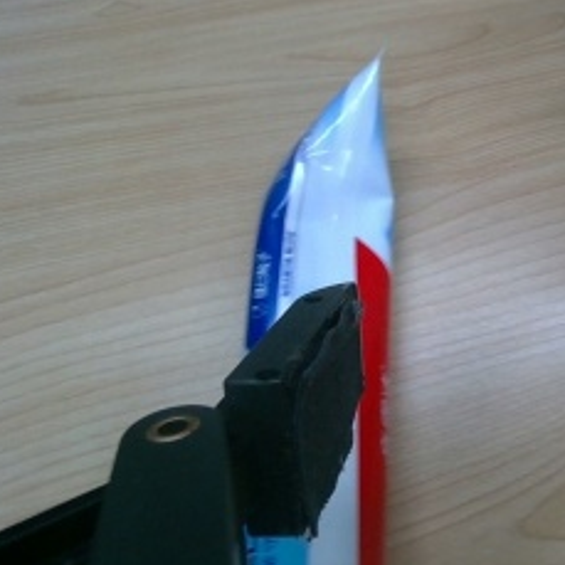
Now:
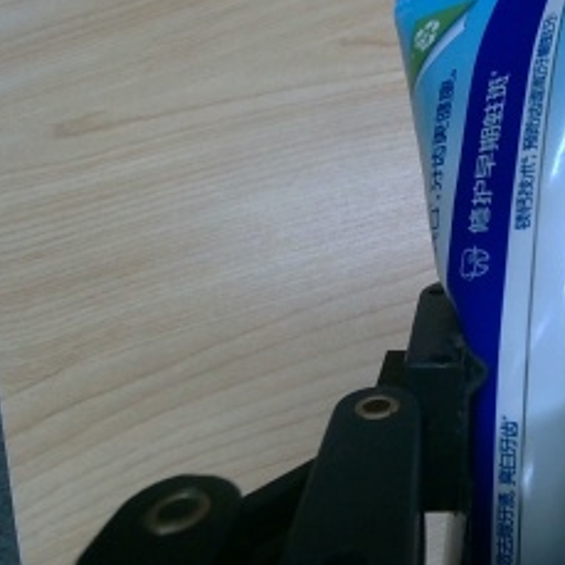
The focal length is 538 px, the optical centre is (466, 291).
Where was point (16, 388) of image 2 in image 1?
out of view
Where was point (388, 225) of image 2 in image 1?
hidden
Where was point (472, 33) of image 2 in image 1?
out of view
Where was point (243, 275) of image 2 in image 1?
[160, 212]
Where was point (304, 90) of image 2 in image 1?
[249, 84]
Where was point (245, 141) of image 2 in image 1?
[189, 116]
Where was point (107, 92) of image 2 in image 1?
[76, 77]
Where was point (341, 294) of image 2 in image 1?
[249, 231]
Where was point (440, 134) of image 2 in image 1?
moved
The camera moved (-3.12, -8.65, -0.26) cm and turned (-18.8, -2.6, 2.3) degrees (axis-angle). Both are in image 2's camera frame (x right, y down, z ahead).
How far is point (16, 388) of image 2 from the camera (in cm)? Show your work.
Match in image 1: out of view, so can't triangulate
Estimated depth ≈ 19.1 cm
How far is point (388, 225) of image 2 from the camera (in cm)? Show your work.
Match in image 1: hidden, so can't triangulate
Estimated depth ≈ 19.8 cm
